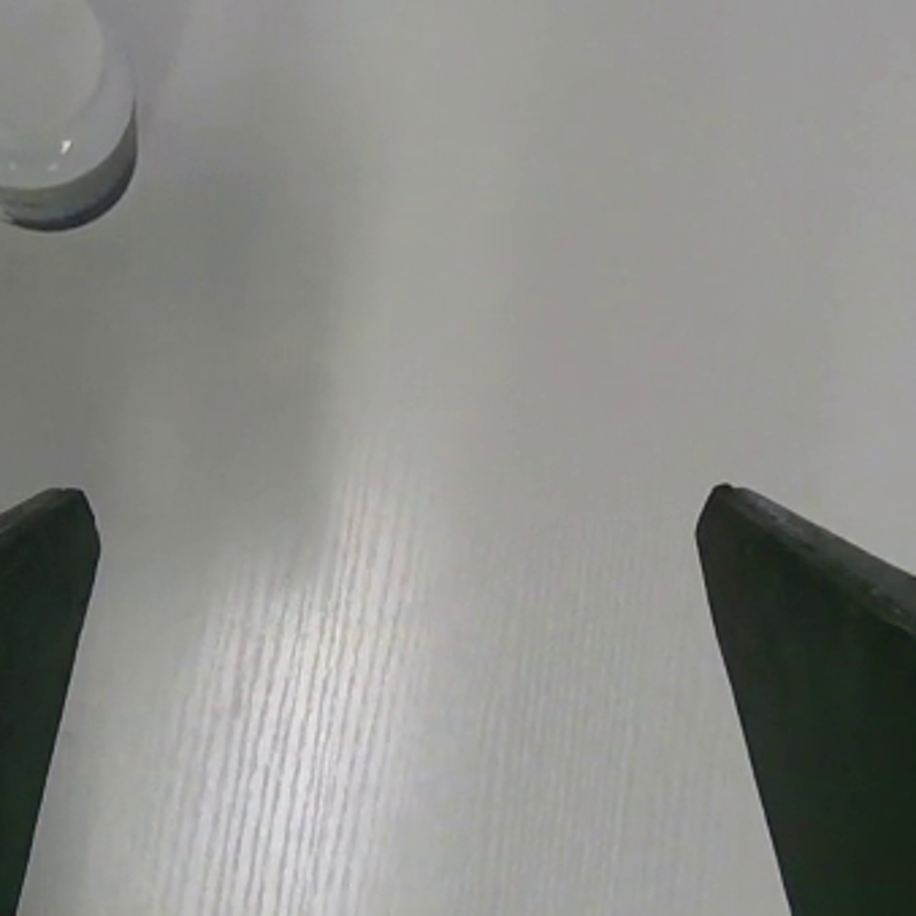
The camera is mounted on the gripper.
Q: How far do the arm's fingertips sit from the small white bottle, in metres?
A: 0.136 metres
